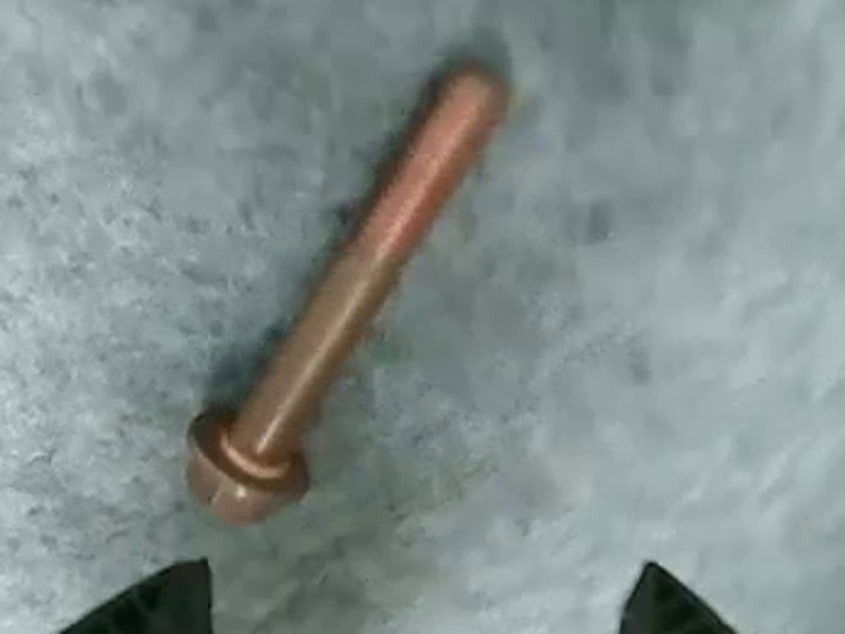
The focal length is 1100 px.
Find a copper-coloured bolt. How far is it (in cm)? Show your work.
Position in the image: (246, 456)
Edges: (218, 514), (446, 78)
Apparent size = sqrt((446 - 218)**2 + (514 - 78)**2) = 492 px
True size ~ 7.3 cm
Depth = focal length * true size / apparent size = 1100 * 7.3 / 492 = 16.3 cm
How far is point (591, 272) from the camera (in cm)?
16.2
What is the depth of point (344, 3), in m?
0.139
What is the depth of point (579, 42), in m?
0.142
